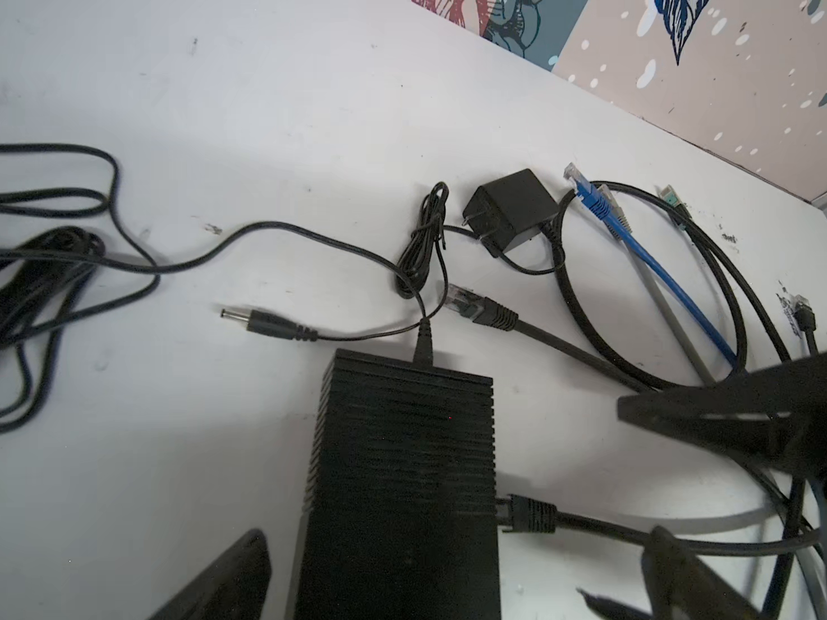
**Question:** A puck slides from the barrel plug at <267, 323> horizontally toward the left border of the image. Will it go over the image's central vertical line?
**Answer:** no

**Question:** With +z pointing forward from the camera, does the power adapter at <513, 209> have the lesser z coordinate compared with the switch at <401, 495>?
**Answer:** no

**Question:** Turn the image a quarter turn counterclockwise. Which of the barrel plug at <267, 323> or the switch at <401, 495> would then be further right?
**Answer:** the switch

**Question:** The barrel plug at <267, 323> is not as close as the switch at <401, 495> to which side edge of the photo, right or left?
**Answer:** right

**Question:** Starting a slow upward pan at the bottom of the picture, which would a viewer see before the other: the power adapter at <513, 209> or the switch at <401, 495>?
**Answer:** the switch

